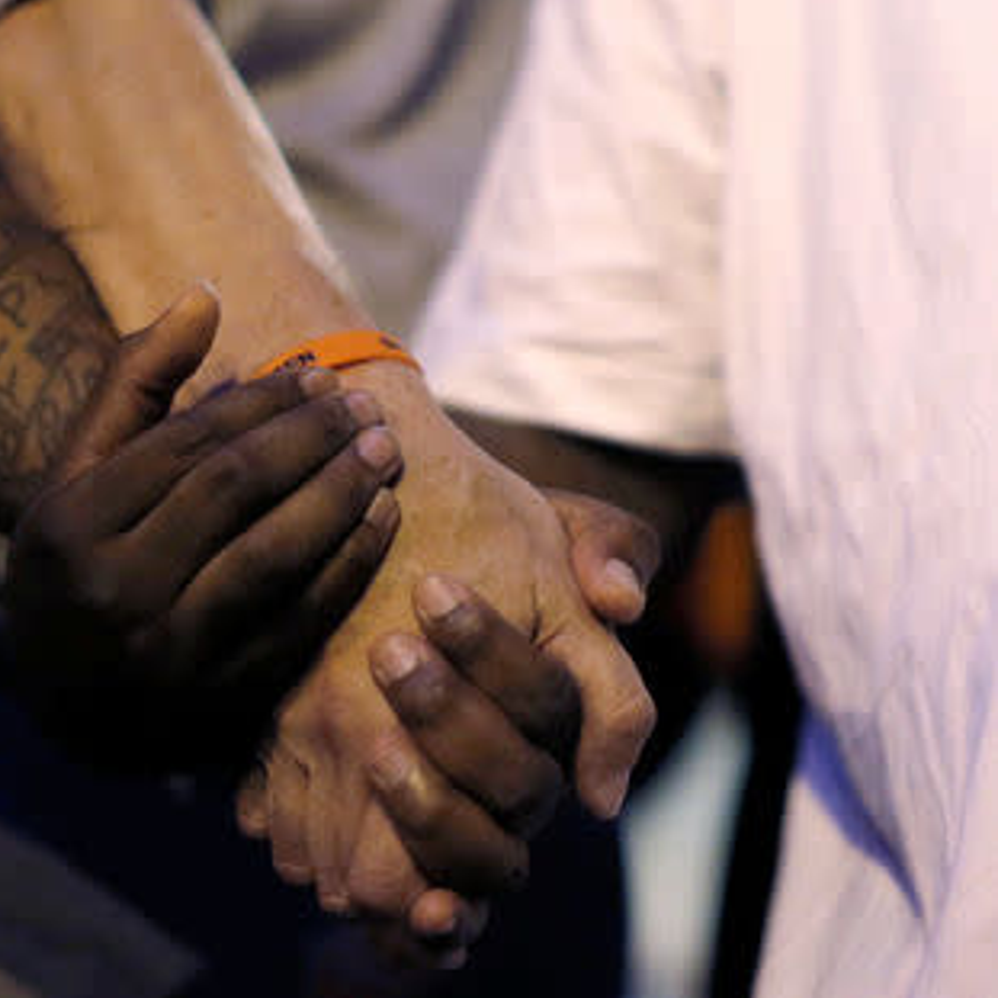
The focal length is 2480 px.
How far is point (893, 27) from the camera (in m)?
0.861
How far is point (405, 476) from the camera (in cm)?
85.6
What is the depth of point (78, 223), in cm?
93.2
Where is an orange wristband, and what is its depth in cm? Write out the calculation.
Location: (338, 354)
Edges: (251, 377), (415, 357)
Apparent size = sqrt((415 - 251)**2 + (377 - 357)**2) = 165 px
Actual size ~ 5.8 cm
Depth = focal length * actual size / apparent size = 2480 * 5.8 / 165 = 87.2 cm
